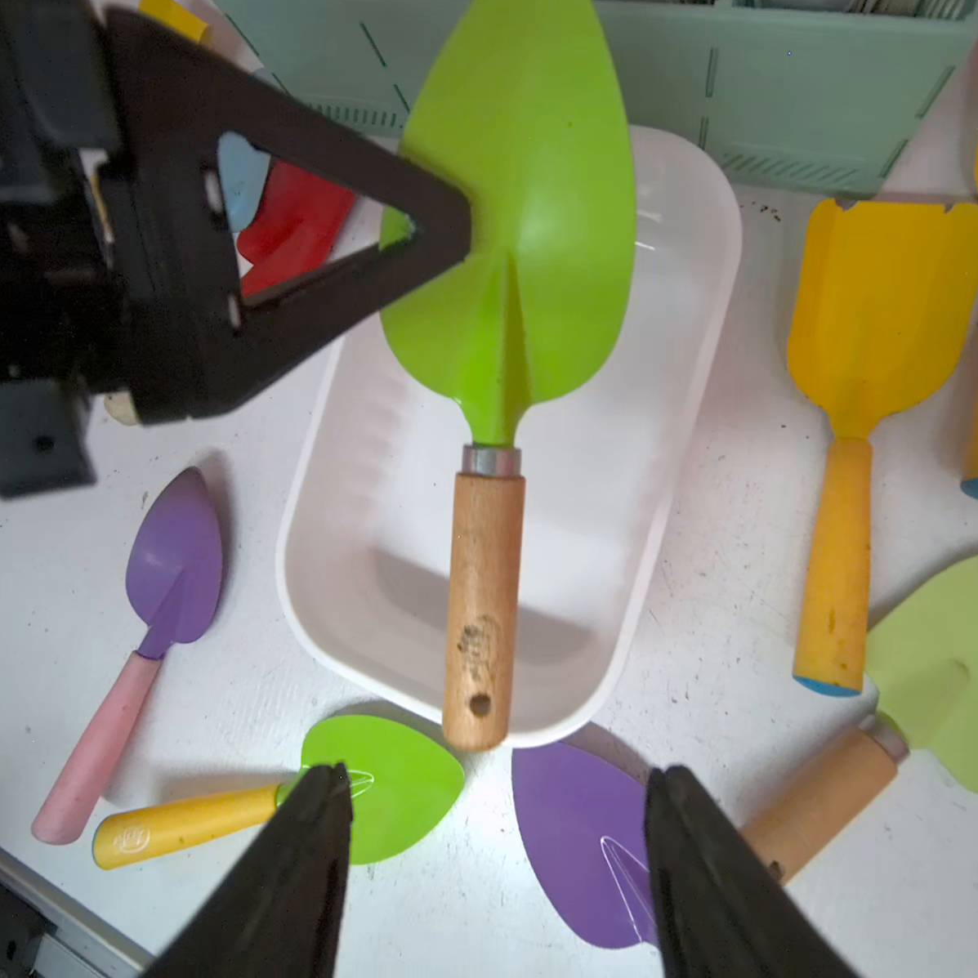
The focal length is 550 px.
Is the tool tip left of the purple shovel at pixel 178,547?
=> nope
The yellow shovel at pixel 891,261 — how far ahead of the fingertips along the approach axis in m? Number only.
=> 0.203
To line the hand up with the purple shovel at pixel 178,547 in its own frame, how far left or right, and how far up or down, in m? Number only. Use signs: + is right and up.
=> [-0.198, -0.088]
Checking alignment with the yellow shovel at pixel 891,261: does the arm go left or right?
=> right
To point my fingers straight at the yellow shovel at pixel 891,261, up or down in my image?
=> up
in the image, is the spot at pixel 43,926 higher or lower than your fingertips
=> lower
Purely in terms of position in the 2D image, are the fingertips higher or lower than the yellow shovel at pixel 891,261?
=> lower
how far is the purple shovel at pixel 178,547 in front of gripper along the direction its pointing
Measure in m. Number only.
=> 0.213
